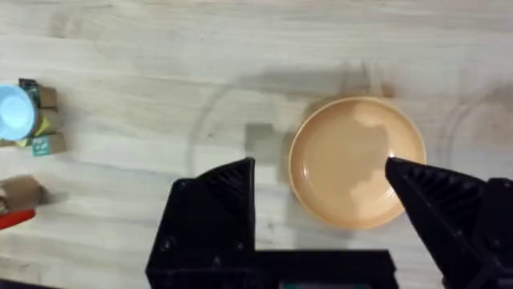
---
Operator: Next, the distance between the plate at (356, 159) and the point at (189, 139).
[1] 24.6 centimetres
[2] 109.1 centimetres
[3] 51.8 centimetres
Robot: [1]
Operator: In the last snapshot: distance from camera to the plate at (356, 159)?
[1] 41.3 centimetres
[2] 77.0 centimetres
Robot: [1]
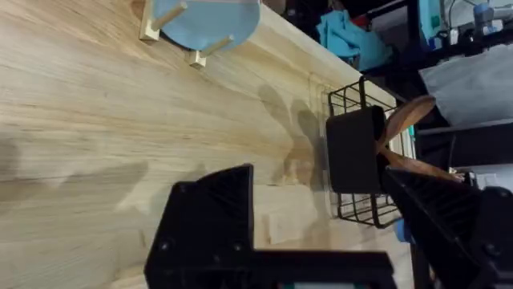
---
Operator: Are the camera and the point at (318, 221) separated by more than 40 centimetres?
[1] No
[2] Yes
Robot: [2]
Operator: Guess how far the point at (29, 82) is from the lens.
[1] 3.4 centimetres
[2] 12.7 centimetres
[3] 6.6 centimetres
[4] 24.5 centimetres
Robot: [4]
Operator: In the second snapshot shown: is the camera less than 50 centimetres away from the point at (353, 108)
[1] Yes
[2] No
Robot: [2]
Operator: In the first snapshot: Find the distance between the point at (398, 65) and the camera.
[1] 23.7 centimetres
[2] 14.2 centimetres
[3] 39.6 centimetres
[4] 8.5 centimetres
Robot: [3]
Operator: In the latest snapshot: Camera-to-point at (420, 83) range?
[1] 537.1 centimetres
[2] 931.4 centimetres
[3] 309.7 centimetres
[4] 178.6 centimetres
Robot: [4]
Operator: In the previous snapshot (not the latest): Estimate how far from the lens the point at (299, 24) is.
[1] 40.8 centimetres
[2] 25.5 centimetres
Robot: [1]
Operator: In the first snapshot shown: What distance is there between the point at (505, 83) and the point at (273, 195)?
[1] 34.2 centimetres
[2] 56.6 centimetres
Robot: [1]
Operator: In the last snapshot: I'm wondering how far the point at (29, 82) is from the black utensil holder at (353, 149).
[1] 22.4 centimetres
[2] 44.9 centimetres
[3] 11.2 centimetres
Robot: [2]
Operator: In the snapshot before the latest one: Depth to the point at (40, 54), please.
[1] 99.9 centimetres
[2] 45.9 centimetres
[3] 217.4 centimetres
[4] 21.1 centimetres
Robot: [2]
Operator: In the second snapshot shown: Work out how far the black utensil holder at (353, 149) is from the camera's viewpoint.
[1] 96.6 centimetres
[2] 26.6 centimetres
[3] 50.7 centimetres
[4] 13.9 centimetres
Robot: [3]
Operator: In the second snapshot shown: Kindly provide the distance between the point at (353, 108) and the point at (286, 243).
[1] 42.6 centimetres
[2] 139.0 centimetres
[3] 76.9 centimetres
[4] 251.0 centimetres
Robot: [1]
